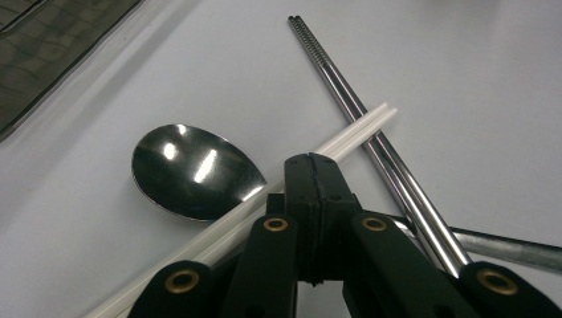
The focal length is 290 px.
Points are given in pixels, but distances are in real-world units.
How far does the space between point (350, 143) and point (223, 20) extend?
0.102 m

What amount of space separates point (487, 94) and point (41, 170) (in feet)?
0.684

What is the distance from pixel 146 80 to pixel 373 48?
0.119 metres

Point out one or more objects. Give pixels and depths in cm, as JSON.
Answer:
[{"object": "steel spoon", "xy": [188, 172], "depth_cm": 10.3}]

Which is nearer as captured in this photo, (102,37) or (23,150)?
(23,150)

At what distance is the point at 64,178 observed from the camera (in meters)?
0.121

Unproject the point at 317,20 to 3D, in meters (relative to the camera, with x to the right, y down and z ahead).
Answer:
(0.021, -0.079, 0.163)

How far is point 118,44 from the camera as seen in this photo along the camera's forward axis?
154mm

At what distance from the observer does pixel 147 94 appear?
5.51 inches

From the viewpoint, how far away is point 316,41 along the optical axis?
0.154 meters

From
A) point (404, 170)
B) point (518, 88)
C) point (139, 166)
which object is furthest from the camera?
point (518, 88)

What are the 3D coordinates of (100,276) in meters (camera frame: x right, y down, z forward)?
(-0.066, 0.043, 0.104)

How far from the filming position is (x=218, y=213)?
0.106m

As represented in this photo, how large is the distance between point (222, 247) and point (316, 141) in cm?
6.3

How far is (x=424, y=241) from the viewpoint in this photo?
11.0 centimetres

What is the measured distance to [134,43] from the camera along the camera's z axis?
0.154 metres

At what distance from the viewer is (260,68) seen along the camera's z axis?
0.148 meters

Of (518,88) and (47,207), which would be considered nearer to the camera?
(47,207)
